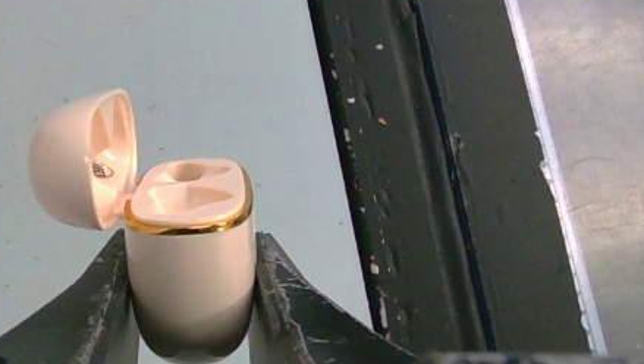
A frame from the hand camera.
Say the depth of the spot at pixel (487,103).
About 394 mm.
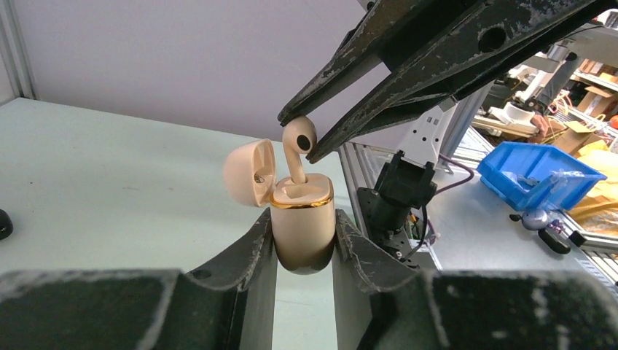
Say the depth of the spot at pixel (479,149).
About 1002 mm.
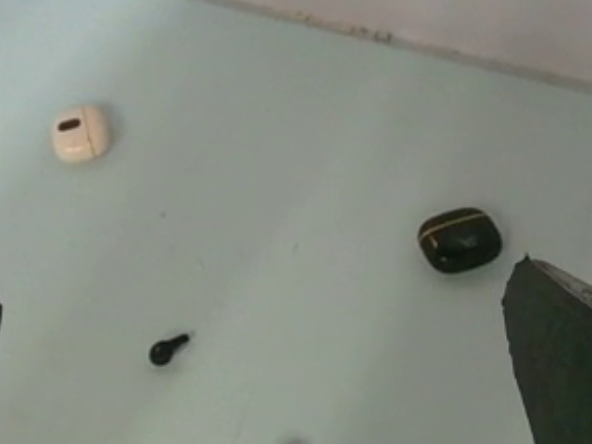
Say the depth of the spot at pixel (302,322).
About 587 mm.
